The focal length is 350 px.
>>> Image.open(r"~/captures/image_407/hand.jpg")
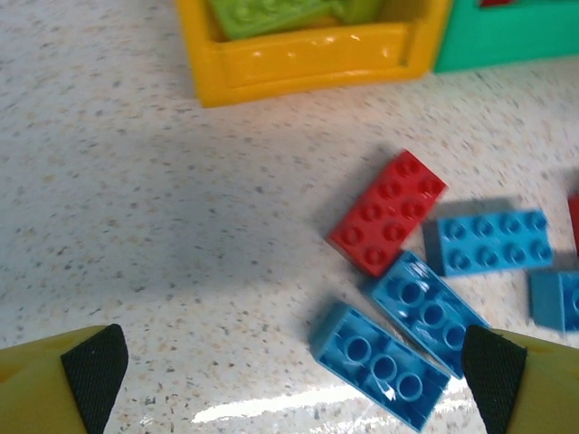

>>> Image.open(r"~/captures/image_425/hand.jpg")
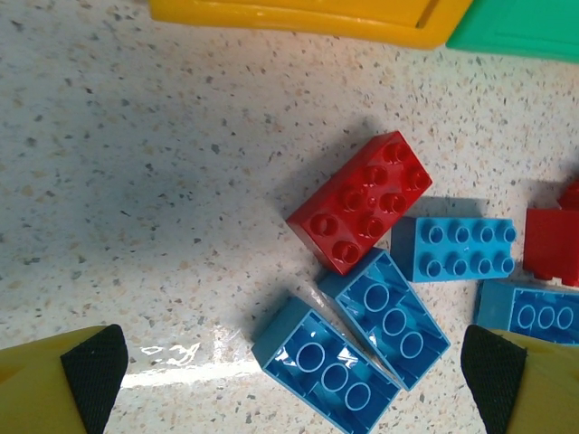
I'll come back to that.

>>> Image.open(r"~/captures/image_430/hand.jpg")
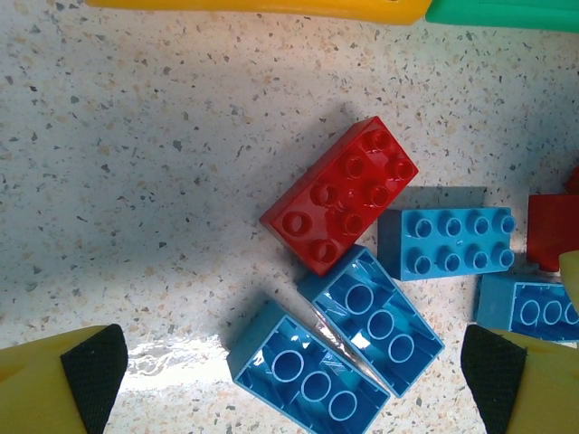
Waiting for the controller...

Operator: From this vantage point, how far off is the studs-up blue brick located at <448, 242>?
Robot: Approx. 16.0 cm
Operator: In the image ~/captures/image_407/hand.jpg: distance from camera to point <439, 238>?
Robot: Approx. 18.6 cm
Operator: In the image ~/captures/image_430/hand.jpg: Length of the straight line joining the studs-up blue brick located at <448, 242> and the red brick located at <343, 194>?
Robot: Approx. 5.7 cm
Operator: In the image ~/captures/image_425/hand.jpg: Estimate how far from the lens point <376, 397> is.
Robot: Approx. 16.3 cm
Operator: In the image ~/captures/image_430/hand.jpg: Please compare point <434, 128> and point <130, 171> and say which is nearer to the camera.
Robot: Point <130, 171>
